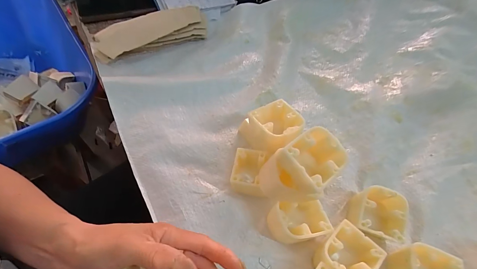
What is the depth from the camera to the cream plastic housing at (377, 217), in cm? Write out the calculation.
Opposite edges: (346, 213), (408, 213)
Actual size parallel to the image plane: about 7.2 cm
Apparent size = 408 - 346 = 62 px
Focal length: about 250 px
Depth = focal length * actual size / apparent size = 250 * 7.2 / 62 = 29.0 cm
